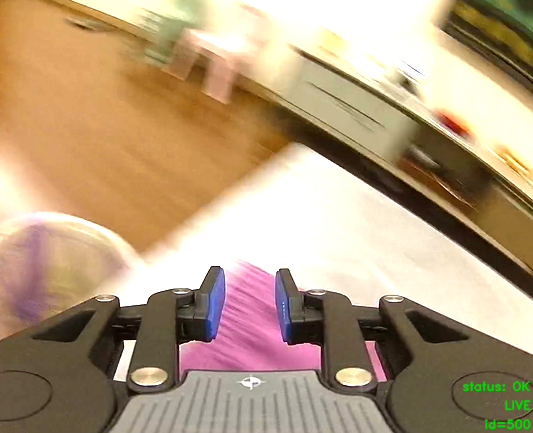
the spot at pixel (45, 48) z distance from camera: 1.584 m
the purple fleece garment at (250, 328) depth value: 0.270 m
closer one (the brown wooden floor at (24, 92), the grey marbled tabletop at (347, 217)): the grey marbled tabletop
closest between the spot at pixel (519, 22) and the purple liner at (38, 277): the purple liner at (38, 277)
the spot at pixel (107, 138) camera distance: 1.149 m
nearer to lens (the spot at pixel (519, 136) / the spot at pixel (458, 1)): the spot at pixel (458, 1)
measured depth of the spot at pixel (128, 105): 1.375 m
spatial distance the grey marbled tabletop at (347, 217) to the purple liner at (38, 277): 0.490 m
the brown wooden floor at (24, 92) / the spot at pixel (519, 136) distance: 2.405 m
